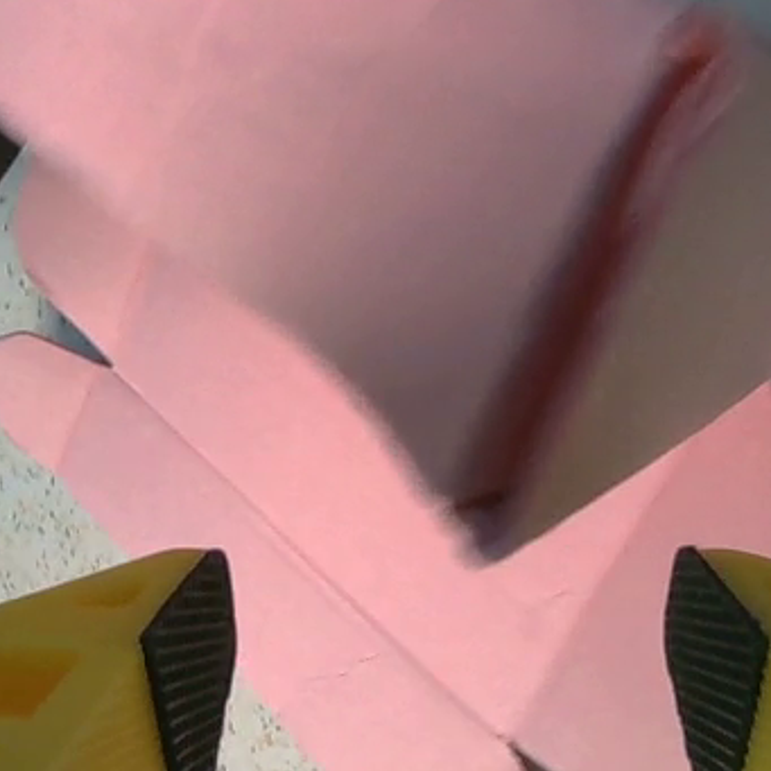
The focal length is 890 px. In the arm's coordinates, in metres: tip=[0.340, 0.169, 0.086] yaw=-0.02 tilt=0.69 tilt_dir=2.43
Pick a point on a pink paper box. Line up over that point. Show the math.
Pink paper box: pixel (557, 211)
Spot straight below the gripper: (672, 447)
Error right in the picture: about 0.021 m (measured in the arm's xy plane; from this camera angle, the point appears left of the landing spot)
Error up in the picture: about 0.039 m
Picture right, in the arm's axes = (cos(yaw), sin(yaw)) = (cos(-0.02), sin(-0.02)) = (1.000, -0.020)
Picture up, in the arm's axes = (-sin(yaw), cos(yaw)) = (0.020, 1.000)
Move = error right * picture right + error up * picture up = 0.021 * (1.000, -0.020) + 0.039 * (0.020, 1.000) = (0.022, 0.039) m
Goal = tip + move = (0.340, 0.169) + (0.022, 0.039) = (0.362, 0.208) m
Distance to move = sqrt(0.022^2 + 0.039^2) = 0.045 m
Lined up before the move (within 0.02 m)? 0.045 >= 0.02, so no
